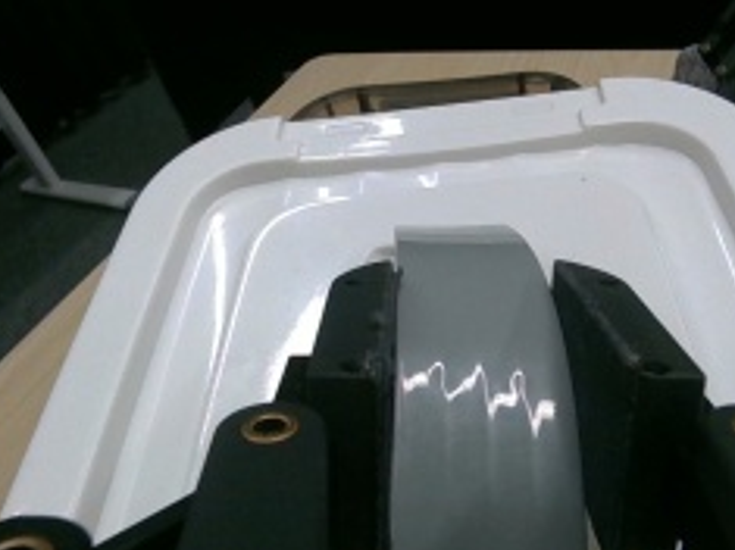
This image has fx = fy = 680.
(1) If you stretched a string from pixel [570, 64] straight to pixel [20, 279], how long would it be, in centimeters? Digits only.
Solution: 167
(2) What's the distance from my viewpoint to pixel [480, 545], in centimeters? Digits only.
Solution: 7
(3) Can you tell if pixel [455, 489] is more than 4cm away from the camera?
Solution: yes
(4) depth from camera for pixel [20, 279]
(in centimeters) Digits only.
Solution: 186
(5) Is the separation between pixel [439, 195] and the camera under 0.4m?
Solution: yes
